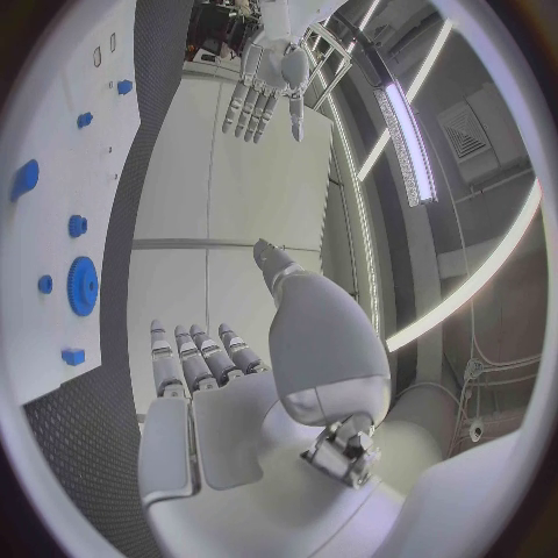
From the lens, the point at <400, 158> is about 15.6 in away.
